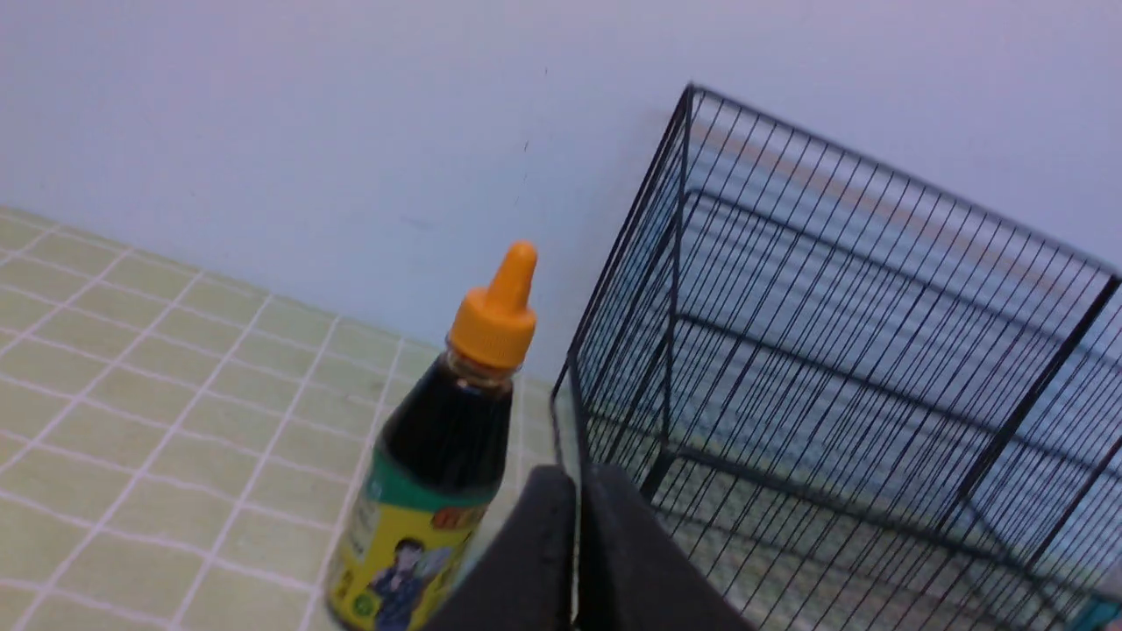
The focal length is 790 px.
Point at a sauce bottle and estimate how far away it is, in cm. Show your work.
Position in the image: (438, 457)
Edge pixels: (388, 418), (505, 462)
Span in pixels = sqrt((505 - 388)^2 + (462 - 418)^2) = 125 px
Real span: about 5.0 cm
Depth = focal length * real span / span in pixels = 790 * 5.0 / 125 = 31.6 cm
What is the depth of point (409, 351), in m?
0.566
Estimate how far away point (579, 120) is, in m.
0.526
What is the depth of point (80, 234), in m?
0.526
